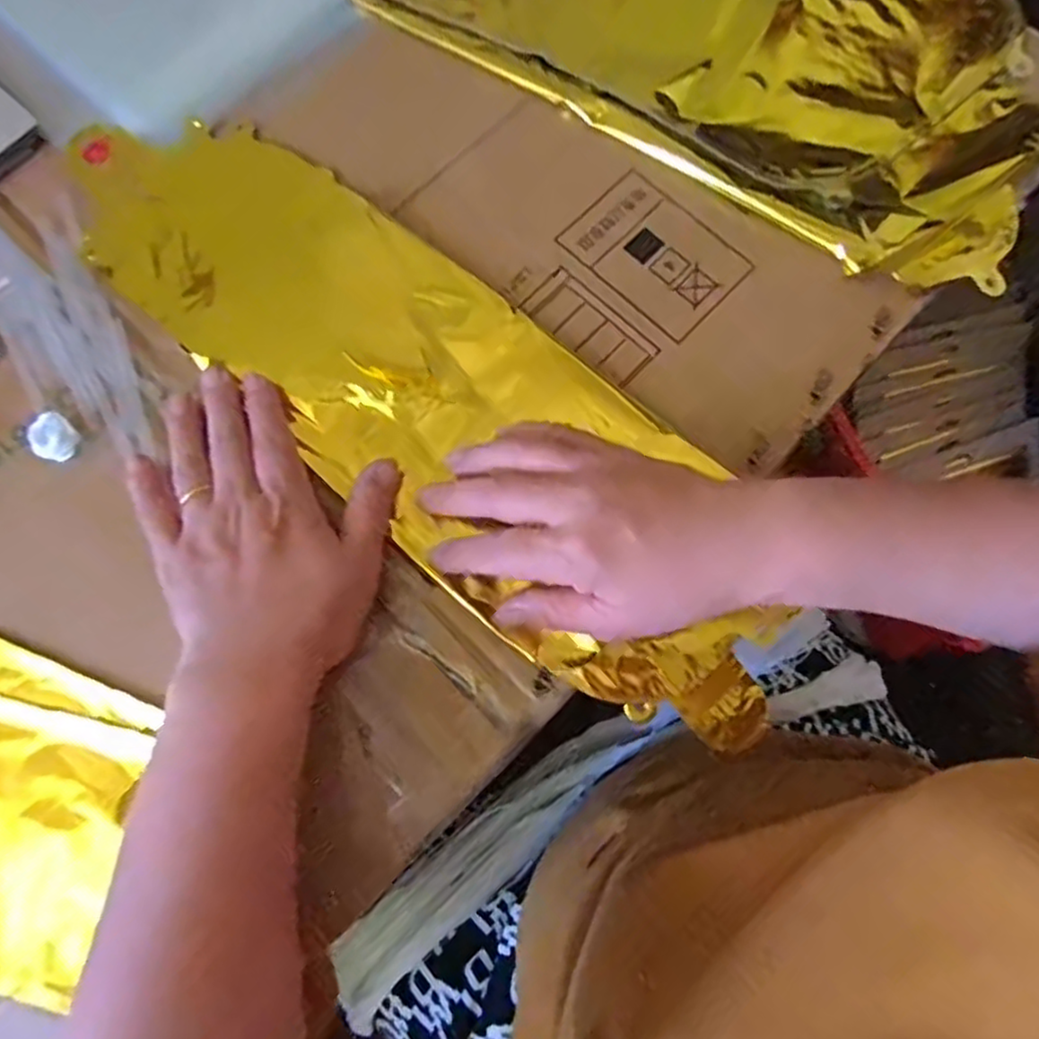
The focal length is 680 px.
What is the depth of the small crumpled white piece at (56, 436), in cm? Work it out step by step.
Edges: (24, 436), (81, 436)
Physical size ≈ 2.9 cm
Size in pixels = 81 - 24 = 57 px
Depth = focal length × physical size / size in pixels = 680 × 2.9 / 57 = 34.6 cm
